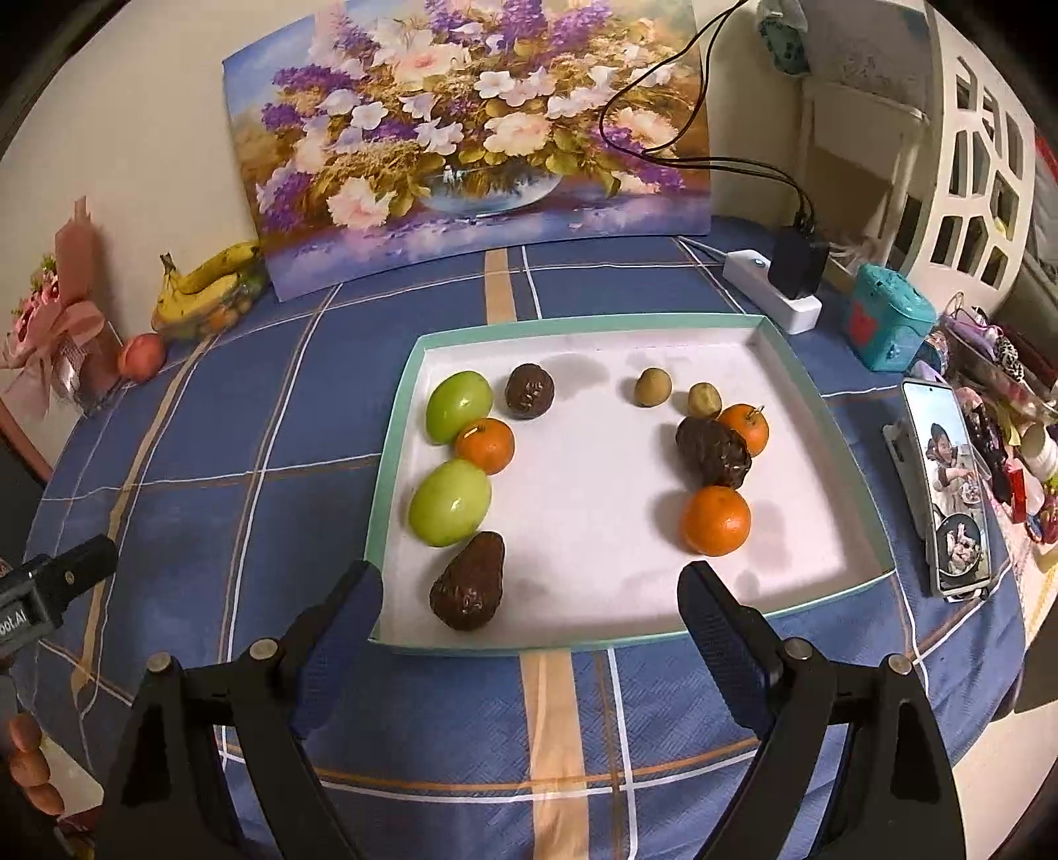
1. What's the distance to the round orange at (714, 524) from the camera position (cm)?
Roughly 18.7 cm
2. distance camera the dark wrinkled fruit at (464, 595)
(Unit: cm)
Roughly 17.9 cm
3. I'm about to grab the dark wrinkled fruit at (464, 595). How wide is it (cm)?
Roughly 3.1 cm
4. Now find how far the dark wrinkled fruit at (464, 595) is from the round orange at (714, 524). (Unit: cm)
Roughly 12.7 cm
